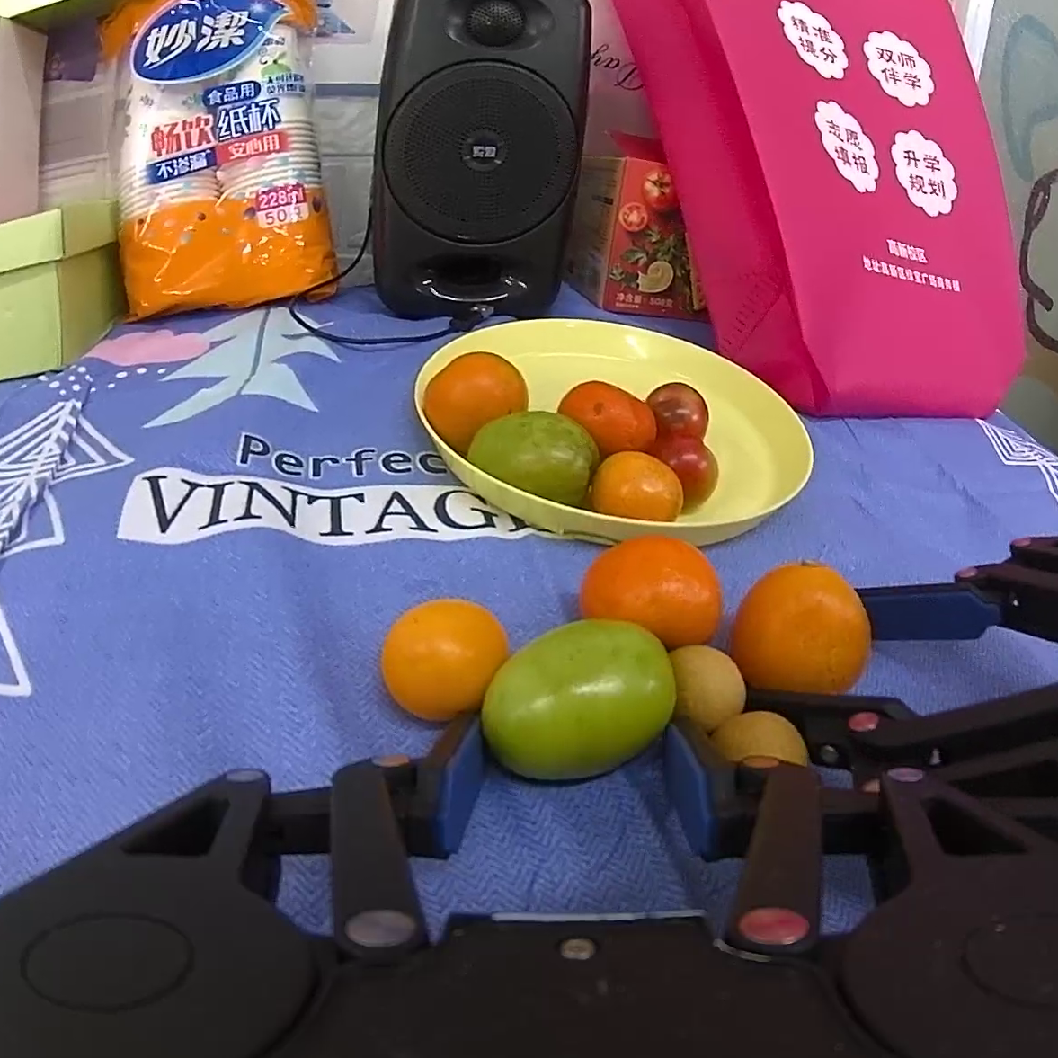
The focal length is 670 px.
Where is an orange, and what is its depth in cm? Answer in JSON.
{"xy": [444, 658], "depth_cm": 16.0}
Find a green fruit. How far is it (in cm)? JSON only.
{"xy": [579, 698], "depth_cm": 13.7}
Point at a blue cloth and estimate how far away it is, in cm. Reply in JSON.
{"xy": [101, 661], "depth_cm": 15.5}
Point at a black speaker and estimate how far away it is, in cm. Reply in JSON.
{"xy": [483, 148], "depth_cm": 33.6}
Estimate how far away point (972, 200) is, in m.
0.406
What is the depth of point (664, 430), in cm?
28.2
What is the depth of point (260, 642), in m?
0.175
